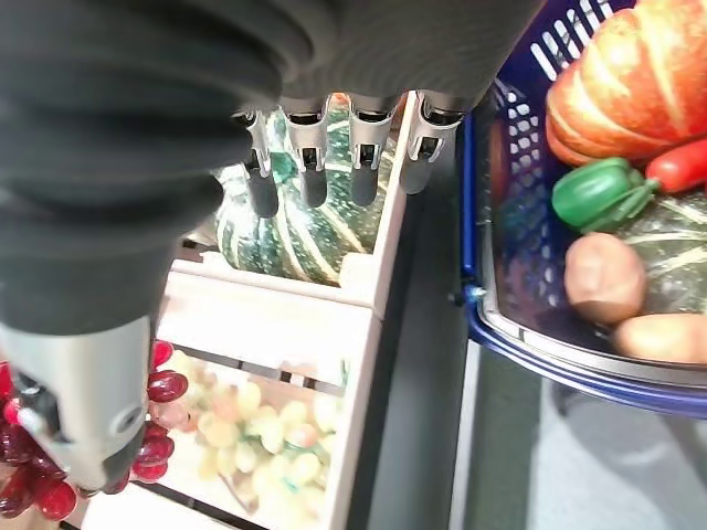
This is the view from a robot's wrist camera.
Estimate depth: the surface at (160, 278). Around 6.7 cm.
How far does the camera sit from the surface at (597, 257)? Around 38.5 cm.
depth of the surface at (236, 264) Around 36.1 cm.
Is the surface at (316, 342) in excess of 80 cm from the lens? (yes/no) No.
